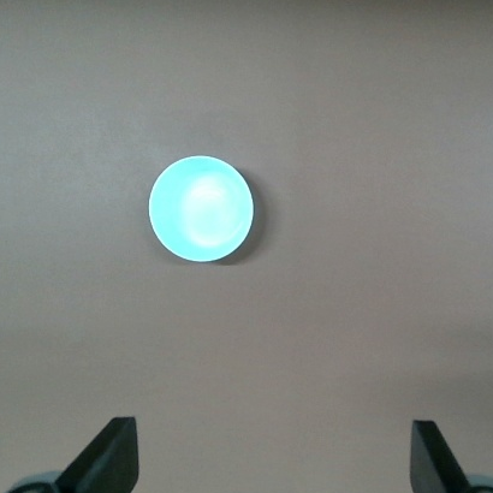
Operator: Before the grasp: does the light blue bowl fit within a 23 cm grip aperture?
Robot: yes
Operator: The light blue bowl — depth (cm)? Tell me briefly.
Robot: I'd say 56.1 cm.
